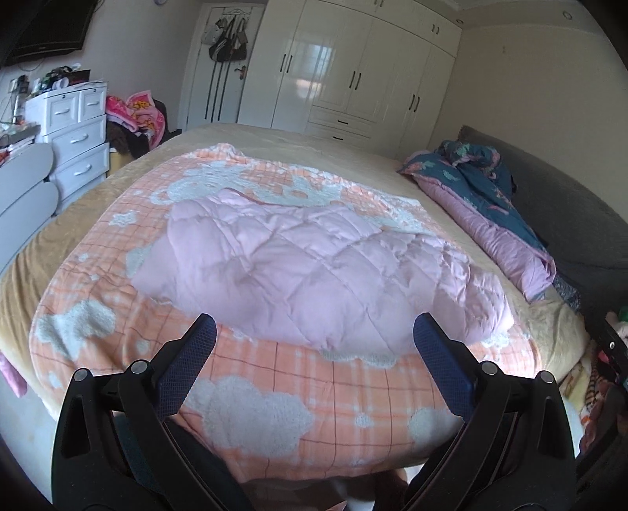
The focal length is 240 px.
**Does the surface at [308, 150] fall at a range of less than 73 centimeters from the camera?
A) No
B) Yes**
A

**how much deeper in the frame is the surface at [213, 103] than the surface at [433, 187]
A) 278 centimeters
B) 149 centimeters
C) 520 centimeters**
B

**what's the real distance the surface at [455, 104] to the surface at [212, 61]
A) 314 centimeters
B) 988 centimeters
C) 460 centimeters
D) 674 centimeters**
A

